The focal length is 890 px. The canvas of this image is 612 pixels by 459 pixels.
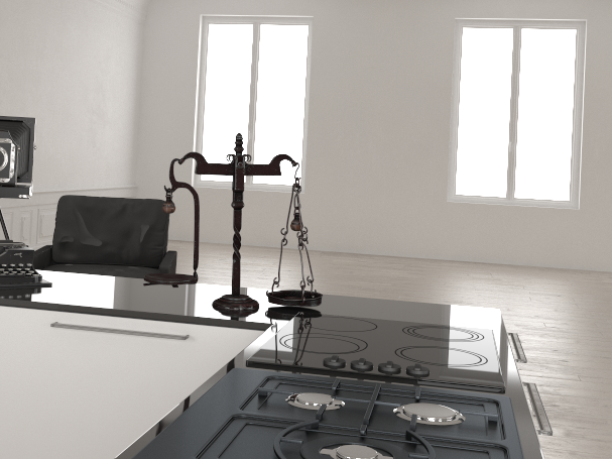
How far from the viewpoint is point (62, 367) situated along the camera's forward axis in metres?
2.39

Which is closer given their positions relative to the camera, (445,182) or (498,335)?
(498,335)

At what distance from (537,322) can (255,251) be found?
17.3 feet

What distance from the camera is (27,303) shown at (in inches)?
94.3

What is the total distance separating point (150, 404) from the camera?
2.36 metres

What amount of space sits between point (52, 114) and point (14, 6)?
61.8 inches

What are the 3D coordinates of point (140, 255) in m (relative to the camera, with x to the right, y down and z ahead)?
(-1.18, 0.19, 6.37)

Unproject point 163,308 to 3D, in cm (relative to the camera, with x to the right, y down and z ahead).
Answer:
(-38, 21, 241)

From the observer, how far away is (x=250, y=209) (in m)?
13.3

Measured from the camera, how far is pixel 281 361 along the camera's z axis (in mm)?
1841

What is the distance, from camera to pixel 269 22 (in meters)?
13.2

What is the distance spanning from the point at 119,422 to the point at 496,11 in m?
11.2

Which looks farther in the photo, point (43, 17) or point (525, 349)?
point (43, 17)

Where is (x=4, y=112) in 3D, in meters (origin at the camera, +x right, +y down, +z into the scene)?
(-3.27, -1.26, 9.43)

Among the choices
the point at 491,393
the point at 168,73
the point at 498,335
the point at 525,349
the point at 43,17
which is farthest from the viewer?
the point at 168,73

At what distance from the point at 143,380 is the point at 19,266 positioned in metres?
0.67

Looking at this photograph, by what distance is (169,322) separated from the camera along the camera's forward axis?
2.33 metres

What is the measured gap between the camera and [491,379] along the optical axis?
180cm

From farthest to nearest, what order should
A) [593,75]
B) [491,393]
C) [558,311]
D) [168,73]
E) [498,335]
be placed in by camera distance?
[168,73] > [593,75] > [558,311] > [498,335] > [491,393]

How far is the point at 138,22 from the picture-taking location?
43.2 feet

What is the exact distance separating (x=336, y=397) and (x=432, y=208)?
1147 centimetres

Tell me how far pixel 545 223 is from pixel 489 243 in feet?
2.67

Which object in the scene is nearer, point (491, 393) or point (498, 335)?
point (491, 393)
